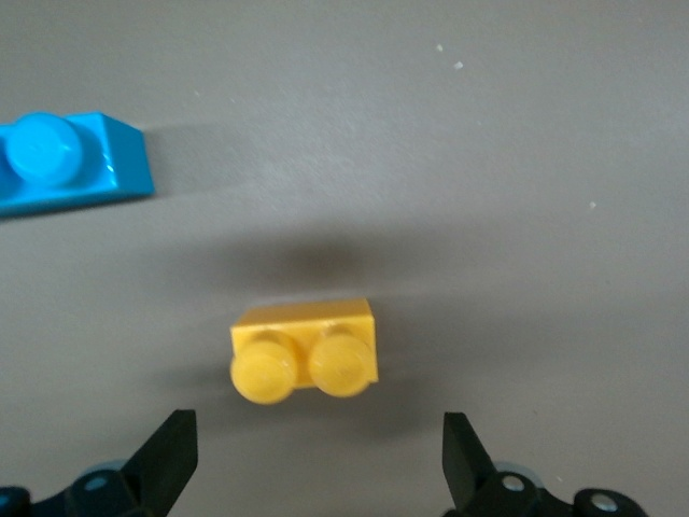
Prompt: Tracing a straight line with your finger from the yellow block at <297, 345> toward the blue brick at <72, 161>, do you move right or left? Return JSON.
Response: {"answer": "left"}

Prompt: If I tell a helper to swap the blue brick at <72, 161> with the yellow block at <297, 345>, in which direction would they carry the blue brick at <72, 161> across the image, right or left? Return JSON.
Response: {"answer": "right"}

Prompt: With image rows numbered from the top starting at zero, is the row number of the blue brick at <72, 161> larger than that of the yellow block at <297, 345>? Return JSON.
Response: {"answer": "no"}

